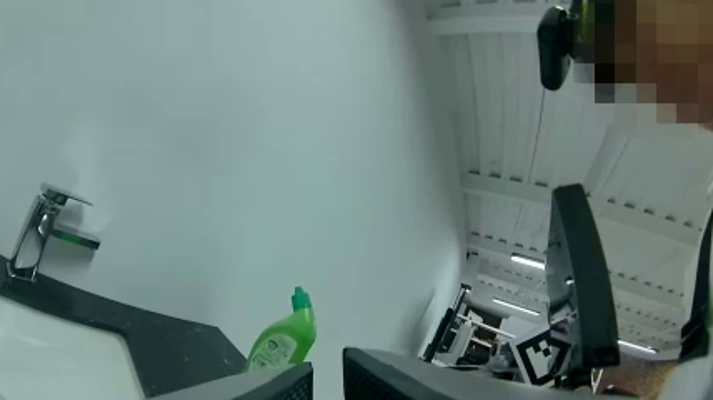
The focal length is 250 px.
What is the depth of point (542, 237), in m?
2.827
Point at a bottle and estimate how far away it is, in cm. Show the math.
Position in the image: (284, 339)
Edge pixels: (270, 325), (307, 354)
Size in pixels = √((307 - 270)² + (354 - 325)²) = 47 px
Real size ≈ 7.5 cm
Distance from the camera = focal length · real size / size in pixels = 250 · 7.5 / 47 = 39.9 cm
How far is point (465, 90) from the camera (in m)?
1.693
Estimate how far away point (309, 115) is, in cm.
75.6
